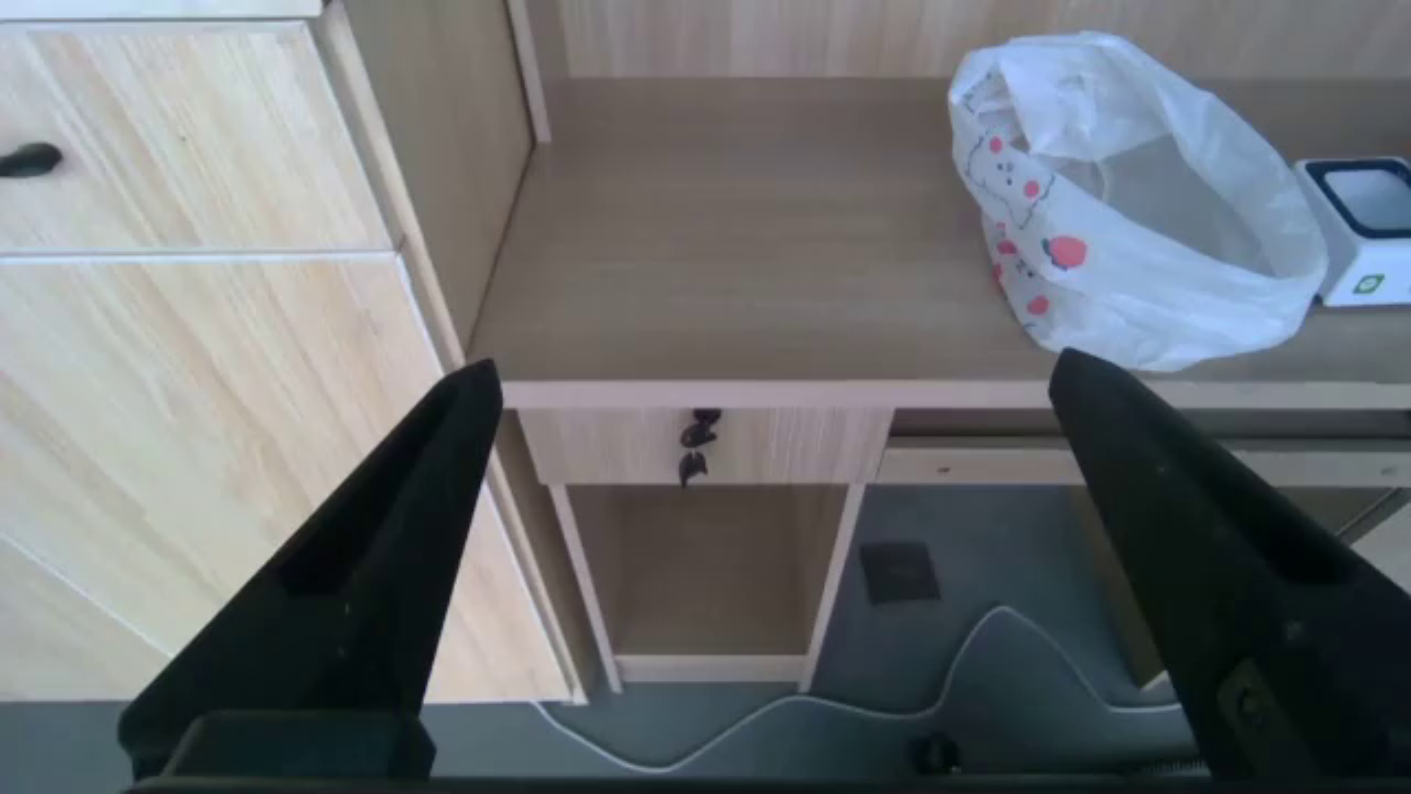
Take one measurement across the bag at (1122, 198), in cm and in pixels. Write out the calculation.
Actual size ≈ 24.3 cm
Opposite edges: (989, 246), (1270, 147)
Apparent size = √((1270 − 989)² + (246 − 147)²) = 298 px
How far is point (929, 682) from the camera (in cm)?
105.3
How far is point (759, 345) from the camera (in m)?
0.537
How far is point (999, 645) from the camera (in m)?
1.086
